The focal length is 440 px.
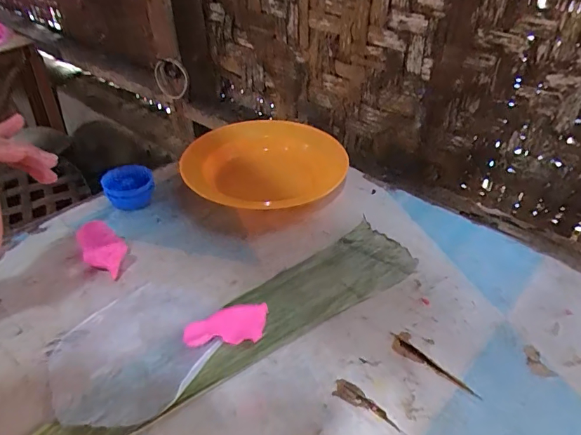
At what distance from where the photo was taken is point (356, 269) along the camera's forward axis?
48.5 cm

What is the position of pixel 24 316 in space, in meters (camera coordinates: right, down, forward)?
(-0.256, 0.095, 0.427)

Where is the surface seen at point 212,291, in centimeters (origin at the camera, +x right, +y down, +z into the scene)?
(-8.1, 7.7, 46.1)

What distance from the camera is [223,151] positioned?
0.65 m

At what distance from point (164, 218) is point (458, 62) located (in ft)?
1.56

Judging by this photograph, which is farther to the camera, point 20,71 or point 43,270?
point 20,71

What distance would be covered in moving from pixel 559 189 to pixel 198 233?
0.54m

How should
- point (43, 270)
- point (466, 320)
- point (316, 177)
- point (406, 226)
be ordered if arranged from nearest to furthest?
point (466, 320)
point (43, 270)
point (406, 226)
point (316, 177)

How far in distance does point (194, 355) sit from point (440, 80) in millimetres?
556

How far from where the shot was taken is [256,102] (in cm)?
103.6

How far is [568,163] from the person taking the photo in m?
0.64

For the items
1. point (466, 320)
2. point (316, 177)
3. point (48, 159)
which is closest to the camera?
point (48, 159)

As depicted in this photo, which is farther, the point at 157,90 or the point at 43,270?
the point at 157,90

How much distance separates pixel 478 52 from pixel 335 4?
0.826ft

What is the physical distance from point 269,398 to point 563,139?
0.55 metres

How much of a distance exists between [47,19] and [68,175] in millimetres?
811

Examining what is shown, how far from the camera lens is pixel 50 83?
133.4 cm

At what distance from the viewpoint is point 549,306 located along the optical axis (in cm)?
44.5

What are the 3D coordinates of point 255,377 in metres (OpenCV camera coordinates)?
(-0.031, 0.139, 0.386)

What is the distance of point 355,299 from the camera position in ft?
1.49

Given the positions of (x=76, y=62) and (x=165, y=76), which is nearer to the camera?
(x=165, y=76)

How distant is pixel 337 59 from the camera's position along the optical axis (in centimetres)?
78.9

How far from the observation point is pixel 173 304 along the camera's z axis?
444 millimetres
